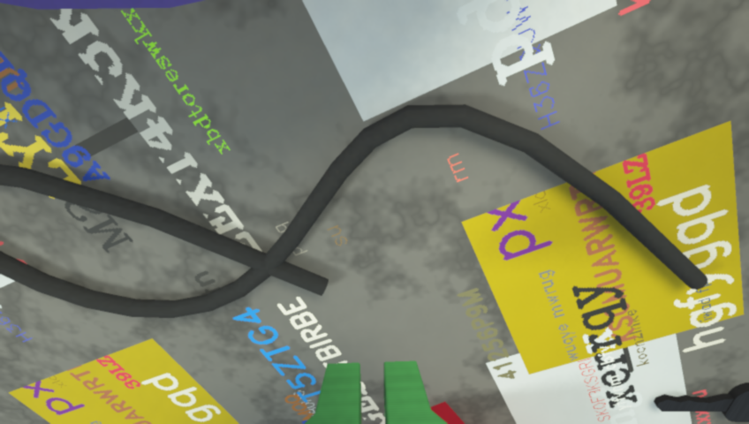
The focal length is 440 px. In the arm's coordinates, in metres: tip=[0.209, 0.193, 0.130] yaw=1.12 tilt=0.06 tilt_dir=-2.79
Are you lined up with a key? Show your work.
Key: pixel (722, 403)
Where the gripper would land: (374, 282)
Offset right in the image ≈ 0.139 m
Offset up in the image ≈ -0.060 m
Image right, in the arm's axes = (cos(yaw), sin(yaw)) = (cos(1.12), sin(1.12)) = (0.436, 0.900)
Image up, in the arm's axes = (-sin(yaw), cos(yaw)) = (-0.900, 0.436)
Move = offset right × image right + offset up × image up = 0.139 × (0.436, 0.900) + (-0.060) × (-0.900, 0.436) = (0.115, 0.099) m
New position = tip + move = (0.209, 0.193) + (0.115, 0.099) = (0.324, 0.292) m
Distance to move = √(0.115² + 0.099²) = 0.152 m
Lined up (within 0.02 m)? 0.152 ≥ 0.02, so no
